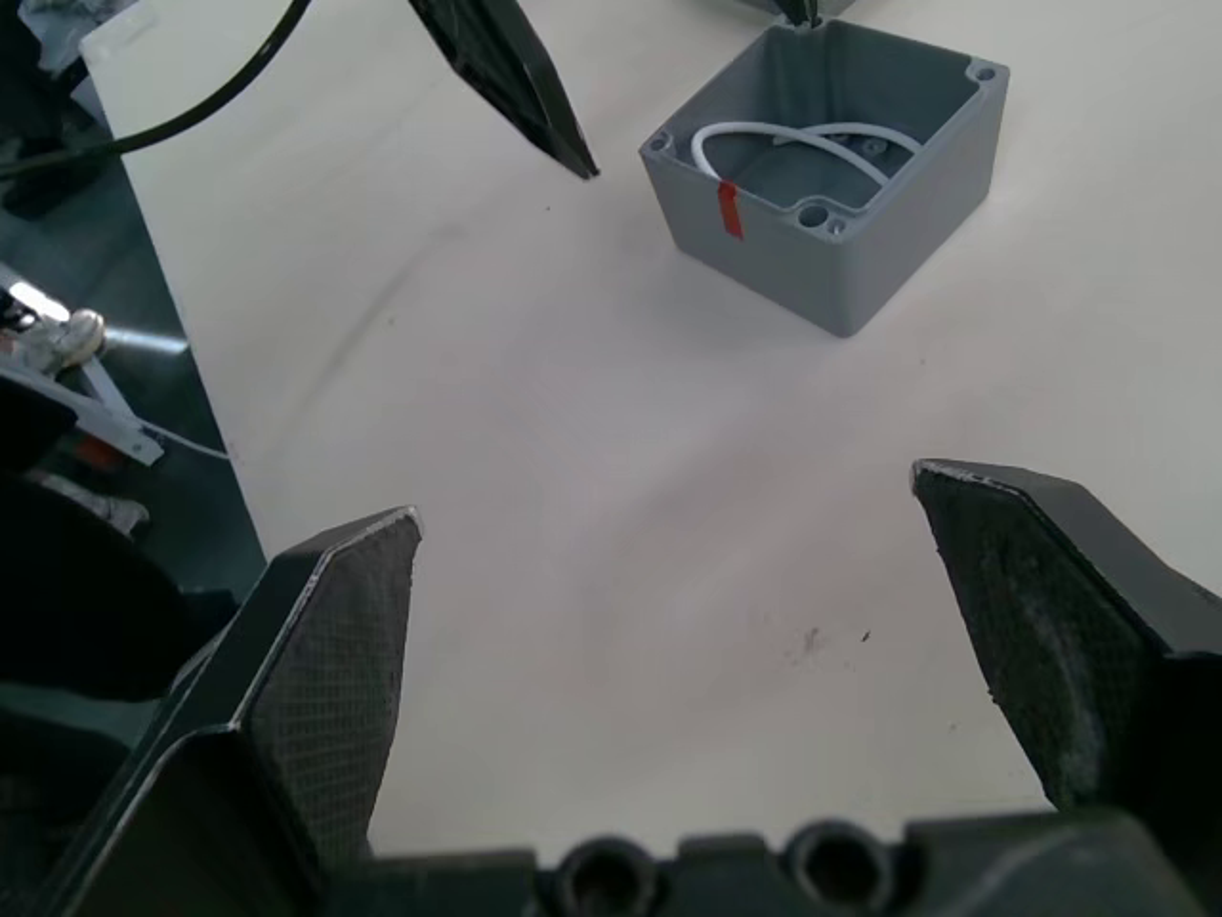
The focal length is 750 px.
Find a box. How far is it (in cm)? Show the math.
Position in the image: (823, 178)
Edge pixels: (735, 57), (936, 248)
Size in pixels = √((936 - 735)² + (248 - 57)²) = 277 px
Real size ≈ 8.3 cm
Depth = focal length × real size / size in pixels = 750 × 8.3 / 277 = 22.5 cm
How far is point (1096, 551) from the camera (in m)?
0.067
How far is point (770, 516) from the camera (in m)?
0.193
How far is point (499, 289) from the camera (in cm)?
26.0
